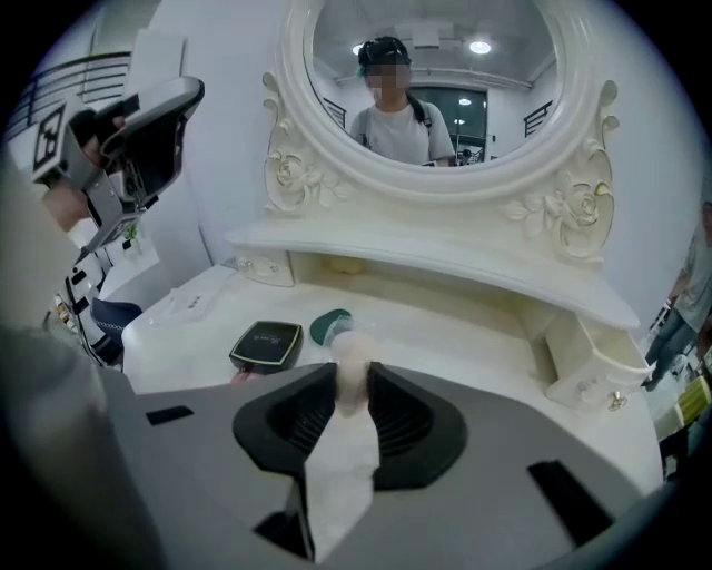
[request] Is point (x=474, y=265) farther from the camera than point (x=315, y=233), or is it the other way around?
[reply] Point (x=315, y=233) lies farther out.
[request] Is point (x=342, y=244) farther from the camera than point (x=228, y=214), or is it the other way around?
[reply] Point (x=228, y=214) lies farther out.
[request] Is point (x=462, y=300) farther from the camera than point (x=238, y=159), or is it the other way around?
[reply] Point (x=238, y=159) lies farther out.
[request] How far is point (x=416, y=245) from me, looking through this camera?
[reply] The depth is 20.5 centimetres.
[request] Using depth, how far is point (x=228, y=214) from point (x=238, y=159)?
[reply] Around 21.6 centimetres.
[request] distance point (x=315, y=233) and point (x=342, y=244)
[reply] That's roughly 7.0 centimetres.
